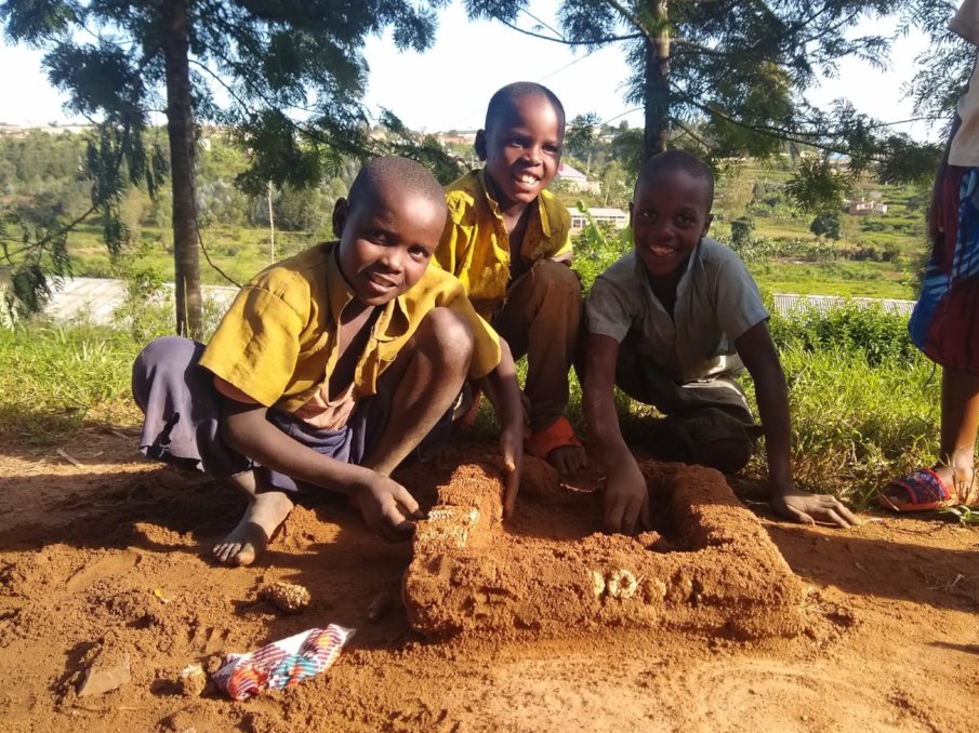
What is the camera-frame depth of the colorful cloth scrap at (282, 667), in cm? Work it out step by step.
Opposite edges: (211, 678), (353, 635)
Real size across the view ≈ 29.3 cm
Size in the image = √((353 - 211)² + (678 - 635)²) = 148 px
Focal length ≈ 780 px
Distance from the camera = focal length · real size / size in the image = 780 · 29.3 / 148 = 154.4 cm
